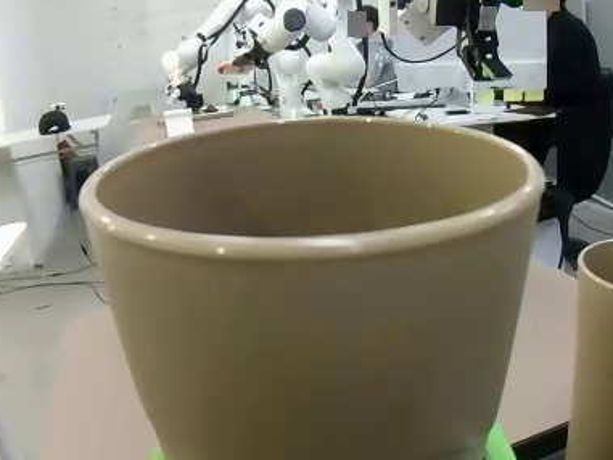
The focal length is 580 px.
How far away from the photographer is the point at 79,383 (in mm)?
521

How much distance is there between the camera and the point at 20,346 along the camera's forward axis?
239.0 cm

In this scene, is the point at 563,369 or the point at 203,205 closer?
the point at 203,205

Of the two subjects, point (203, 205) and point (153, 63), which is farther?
point (153, 63)

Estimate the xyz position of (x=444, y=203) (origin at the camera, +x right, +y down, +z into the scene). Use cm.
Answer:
(2.8, -0.6, 11.7)

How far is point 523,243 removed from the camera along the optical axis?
0.076 m

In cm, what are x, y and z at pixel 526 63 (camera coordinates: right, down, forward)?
(84.6, -65.0, 208.2)

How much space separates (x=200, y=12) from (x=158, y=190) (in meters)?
5.191

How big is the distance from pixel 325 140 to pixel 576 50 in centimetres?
273.2

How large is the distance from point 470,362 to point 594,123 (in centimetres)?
283.0

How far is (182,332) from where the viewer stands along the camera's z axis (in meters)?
0.071

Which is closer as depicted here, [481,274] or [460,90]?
[481,274]

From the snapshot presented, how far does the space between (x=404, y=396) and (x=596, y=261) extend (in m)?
0.298

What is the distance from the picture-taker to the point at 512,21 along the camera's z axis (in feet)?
6.636

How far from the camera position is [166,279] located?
0.222 ft

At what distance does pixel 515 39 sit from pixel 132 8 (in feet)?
12.100

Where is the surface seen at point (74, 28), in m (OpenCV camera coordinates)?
(-2.007, -1.745, 4.565)

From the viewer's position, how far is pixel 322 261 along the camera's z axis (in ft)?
0.205

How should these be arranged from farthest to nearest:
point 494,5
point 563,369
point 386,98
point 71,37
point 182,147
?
point 71,37 > point 386,98 > point 494,5 > point 563,369 > point 182,147

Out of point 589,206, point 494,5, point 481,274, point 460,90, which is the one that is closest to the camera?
point 481,274

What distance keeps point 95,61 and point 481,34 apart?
4.726 metres

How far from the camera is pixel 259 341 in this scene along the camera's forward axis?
0.067m

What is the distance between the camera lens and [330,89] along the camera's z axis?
2.032m
